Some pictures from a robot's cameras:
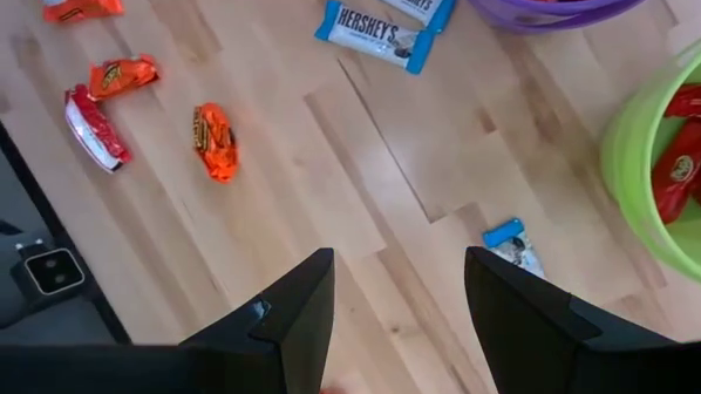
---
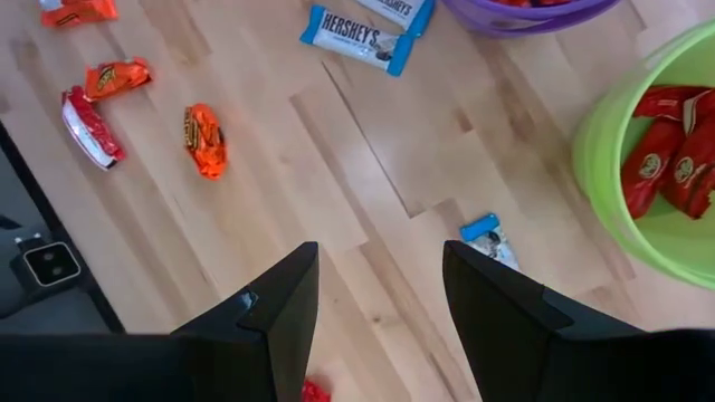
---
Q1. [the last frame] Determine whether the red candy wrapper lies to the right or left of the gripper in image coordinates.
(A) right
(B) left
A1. B

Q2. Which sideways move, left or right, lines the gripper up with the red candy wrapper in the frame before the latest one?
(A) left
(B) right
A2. A

